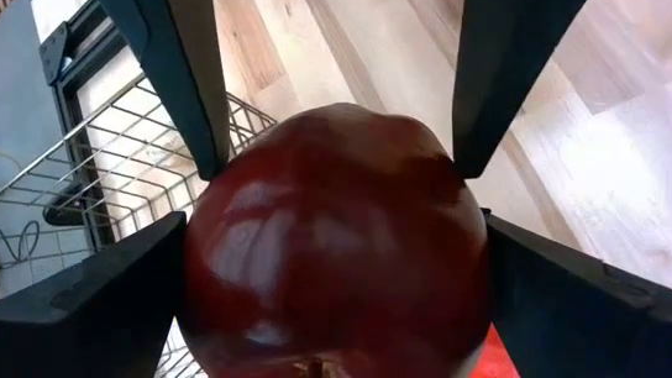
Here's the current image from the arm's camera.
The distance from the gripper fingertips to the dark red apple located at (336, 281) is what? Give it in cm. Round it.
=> 4 centimetres
